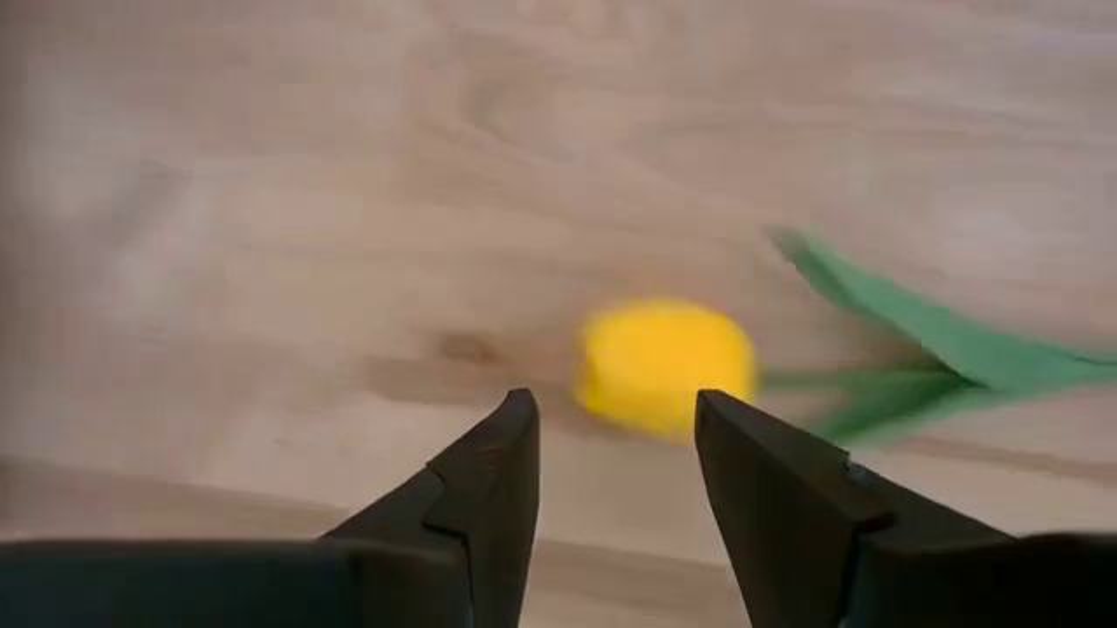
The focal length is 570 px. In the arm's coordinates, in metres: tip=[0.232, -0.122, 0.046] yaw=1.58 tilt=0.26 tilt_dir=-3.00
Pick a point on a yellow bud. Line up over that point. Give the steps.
Yellow bud: pixel (665, 363)
Where the gripper would land: (609, 388)
Error right in the picture ~ 0.014 m
Error up in the picture ~ 0.006 m
Picture right, in the arm's axes = (cos(yaw), sin(yaw)) = (cos(1.58), sin(1.58)) = (-0.009, 1.000)
Picture up, in the arm's axes = (-sin(yaw), cos(yaw)) = (-1.000, -0.009)
Move = error right * picture right + error up * picture up = 0.014 * (-0.009, 1.000) + 0.006 * (-1.000, -0.009) = (-0.006, 0.014) m
New position = tip + move = (0.232, -0.122) + (-0.006, 0.014) = (0.226, -0.108) m
Length of the move = sqrt((-0.006)**2 + 0.014**2) = 0.015 m
Lined up already (within 0.02 m)? 0.015 < 0.02, so yes
